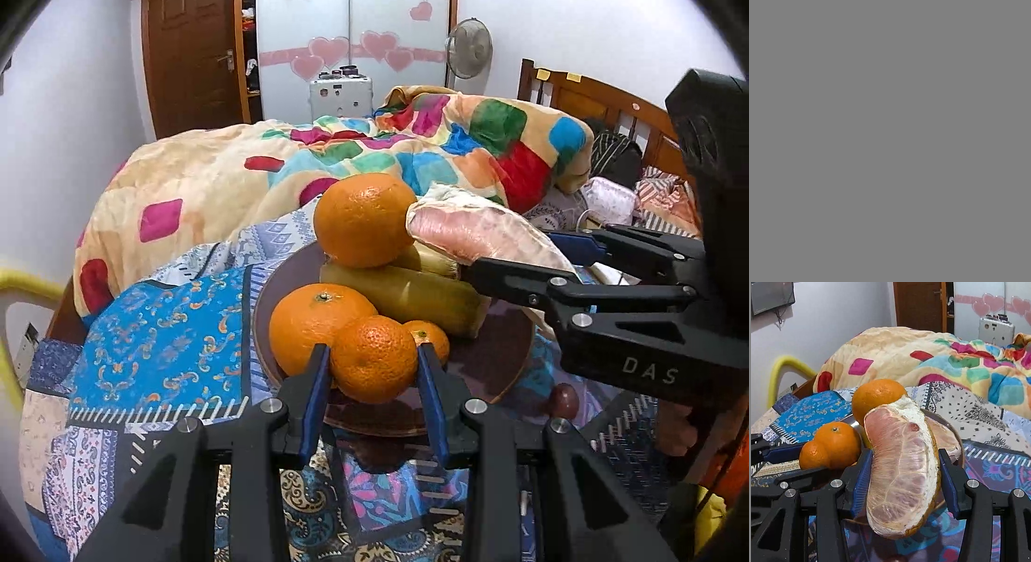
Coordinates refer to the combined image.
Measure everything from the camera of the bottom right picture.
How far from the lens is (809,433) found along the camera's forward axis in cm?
26.9

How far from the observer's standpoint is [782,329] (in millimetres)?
904

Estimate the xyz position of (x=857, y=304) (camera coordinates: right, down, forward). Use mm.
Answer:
(-444, -1448, 1575)

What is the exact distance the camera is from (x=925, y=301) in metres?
1.919

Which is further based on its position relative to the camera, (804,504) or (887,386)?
(887,386)

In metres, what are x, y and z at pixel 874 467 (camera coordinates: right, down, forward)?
(-0.013, 0.034, 0.116)

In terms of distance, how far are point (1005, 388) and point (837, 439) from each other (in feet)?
1.498

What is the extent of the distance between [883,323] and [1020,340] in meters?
2.127

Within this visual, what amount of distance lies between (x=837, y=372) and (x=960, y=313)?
1.662 metres

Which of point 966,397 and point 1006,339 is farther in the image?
point 1006,339

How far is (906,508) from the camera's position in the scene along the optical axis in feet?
0.313

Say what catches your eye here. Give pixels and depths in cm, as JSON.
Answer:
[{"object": "peeled pink pomelo segment", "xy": [902, 469], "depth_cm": 10.3}]

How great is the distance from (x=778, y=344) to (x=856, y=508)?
138.4 centimetres

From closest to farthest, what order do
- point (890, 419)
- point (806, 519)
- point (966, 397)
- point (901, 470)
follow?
point (806, 519) < point (901, 470) < point (890, 419) < point (966, 397)

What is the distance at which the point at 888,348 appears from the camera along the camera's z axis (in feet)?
2.089

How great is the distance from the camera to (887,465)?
0.109 metres

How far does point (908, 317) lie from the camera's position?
2222 millimetres

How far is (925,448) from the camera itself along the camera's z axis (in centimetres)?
10.4
